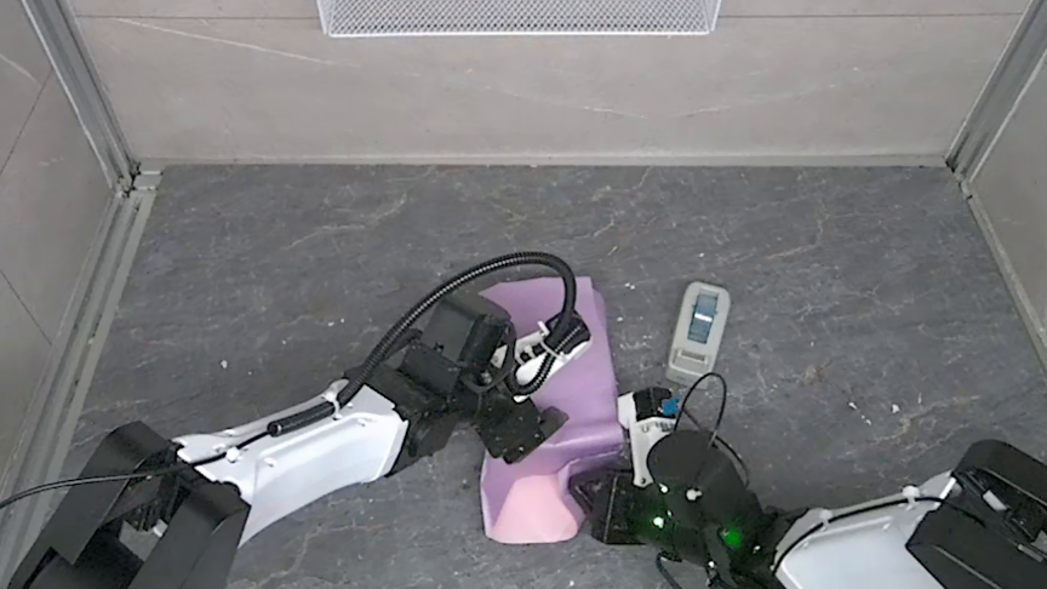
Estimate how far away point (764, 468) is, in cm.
94.6
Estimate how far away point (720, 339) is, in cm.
101.4
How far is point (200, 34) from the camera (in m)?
1.101
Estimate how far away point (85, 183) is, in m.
1.190
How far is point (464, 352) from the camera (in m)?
0.712
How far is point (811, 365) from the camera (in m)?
1.027
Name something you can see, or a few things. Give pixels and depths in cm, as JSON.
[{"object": "white tape dispenser", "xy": [698, 333], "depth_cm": 100.9}]
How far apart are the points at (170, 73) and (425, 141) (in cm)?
34.6
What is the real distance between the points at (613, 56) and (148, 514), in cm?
81.2
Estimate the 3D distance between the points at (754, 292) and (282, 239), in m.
0.605
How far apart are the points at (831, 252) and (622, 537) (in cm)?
52.0
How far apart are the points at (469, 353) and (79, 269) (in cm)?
71.3
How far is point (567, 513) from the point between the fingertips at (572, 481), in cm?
3.2
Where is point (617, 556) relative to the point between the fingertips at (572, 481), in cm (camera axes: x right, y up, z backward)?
4.3, -6.8, 2.6
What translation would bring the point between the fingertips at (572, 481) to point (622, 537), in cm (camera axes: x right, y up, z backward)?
3.8, -2.5, 9.6
